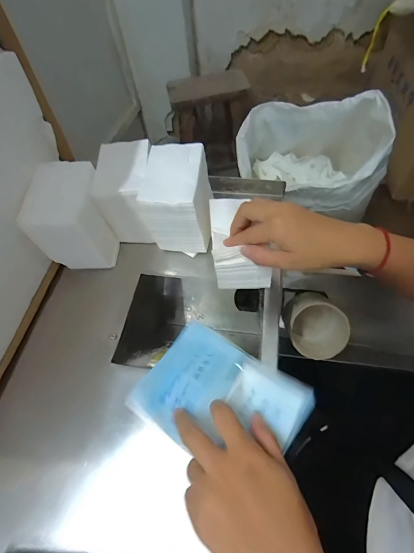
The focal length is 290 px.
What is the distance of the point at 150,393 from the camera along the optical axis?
318mm

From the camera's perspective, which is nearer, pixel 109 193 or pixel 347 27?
pixel 109 193

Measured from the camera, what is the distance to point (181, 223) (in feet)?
1.170

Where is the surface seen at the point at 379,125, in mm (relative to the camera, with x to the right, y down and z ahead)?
(417, -364, 694)

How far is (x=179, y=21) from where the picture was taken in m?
1.150

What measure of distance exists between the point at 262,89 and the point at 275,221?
1.424 meters

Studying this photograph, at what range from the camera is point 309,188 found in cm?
66.0

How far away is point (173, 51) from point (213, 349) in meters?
1.425

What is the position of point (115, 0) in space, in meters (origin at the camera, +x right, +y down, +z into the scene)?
(-0.357, -1.077, 1.124)

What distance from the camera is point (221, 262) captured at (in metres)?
0.341

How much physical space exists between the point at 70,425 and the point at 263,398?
0.230 meters

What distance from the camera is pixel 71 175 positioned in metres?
0.360

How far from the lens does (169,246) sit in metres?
0.405

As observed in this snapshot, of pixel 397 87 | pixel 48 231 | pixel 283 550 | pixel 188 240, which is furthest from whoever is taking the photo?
pixel 397 87

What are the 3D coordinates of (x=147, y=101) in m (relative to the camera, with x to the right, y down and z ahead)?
(-0.305, -0.895, 1.472)

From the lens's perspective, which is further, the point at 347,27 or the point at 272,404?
the point at 347,27

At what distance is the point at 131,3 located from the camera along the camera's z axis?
44.18 inches

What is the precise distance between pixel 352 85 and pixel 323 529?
158.9 centimetres

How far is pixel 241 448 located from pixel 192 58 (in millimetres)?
1577

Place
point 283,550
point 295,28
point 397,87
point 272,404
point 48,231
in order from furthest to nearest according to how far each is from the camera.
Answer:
point 295,28 → point 397,87 → point 48,231 → point 272,404 → point 283,550

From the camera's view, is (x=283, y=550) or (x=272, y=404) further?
(x=272, y=404)

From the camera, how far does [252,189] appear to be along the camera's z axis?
46.9 cm

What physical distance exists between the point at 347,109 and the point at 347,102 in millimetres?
18
